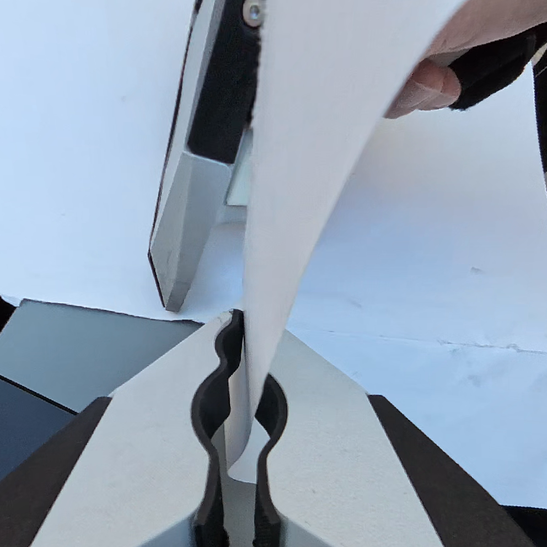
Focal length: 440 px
Operator: how far away is the surface at <181, 392> from the surface at <259, 187>
Robot: 46 millimeters
Operator: Tell me the distance from the camera to the surface at <384, 220>.
Robot: 221 millimeters
Operator: Distance between the surface at <359, 286> and the surface at <32, 107> please
Robot: 158 millimeters
Operator: What is the depth value of the surface at <437, 139>?
Robot: 245 millimeters
Operator: Camera-to-surface at <32, 107> range?
Robot: 195 millimeters
